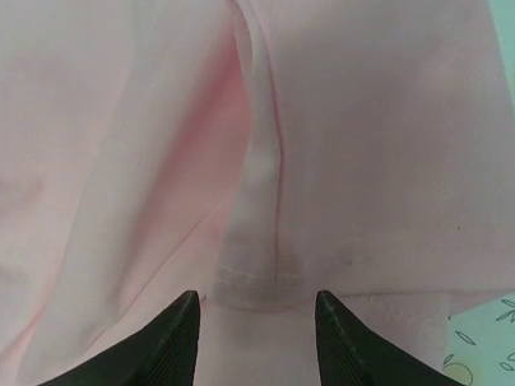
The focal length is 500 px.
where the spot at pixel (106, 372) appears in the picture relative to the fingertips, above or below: below
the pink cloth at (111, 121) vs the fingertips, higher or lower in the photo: higher
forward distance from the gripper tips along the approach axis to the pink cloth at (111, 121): 6 cm
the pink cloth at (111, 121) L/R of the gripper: left
